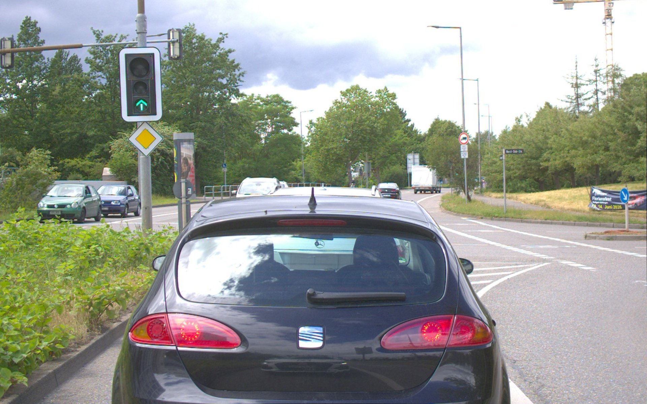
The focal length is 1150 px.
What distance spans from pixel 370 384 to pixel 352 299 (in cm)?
87

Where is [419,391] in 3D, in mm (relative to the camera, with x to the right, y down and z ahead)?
(393, 776, 4651)

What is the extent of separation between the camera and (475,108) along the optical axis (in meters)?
66.3

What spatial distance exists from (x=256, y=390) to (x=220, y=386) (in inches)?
5.6

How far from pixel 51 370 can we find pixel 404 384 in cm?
466

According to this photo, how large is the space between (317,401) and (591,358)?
6232 millimetres

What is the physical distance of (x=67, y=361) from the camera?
29.0ft

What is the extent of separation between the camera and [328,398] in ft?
14.9

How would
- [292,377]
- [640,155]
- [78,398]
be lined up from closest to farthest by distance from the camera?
[292,377]
[78,398]
[640,155]

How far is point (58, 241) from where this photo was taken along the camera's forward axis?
51.5 ft

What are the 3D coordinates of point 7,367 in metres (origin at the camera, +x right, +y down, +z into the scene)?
(-2.02, 1.09, 7.44)

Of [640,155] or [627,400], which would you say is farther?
[640,155]

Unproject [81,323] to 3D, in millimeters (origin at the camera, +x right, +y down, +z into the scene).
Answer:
(-2103, 1091, 10129)

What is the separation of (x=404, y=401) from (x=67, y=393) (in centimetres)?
436

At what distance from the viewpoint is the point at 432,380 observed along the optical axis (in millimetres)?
4587

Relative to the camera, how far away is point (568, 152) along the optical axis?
78.6 metres

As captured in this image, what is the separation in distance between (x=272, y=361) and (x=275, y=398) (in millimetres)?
145

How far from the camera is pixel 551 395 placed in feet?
28.0

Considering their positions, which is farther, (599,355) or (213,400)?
(599,355)

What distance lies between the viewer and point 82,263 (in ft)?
45.6

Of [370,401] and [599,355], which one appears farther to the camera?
[599,355]

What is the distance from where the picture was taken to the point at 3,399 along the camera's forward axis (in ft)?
21.6

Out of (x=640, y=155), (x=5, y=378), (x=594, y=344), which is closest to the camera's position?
(x=5, y=378)
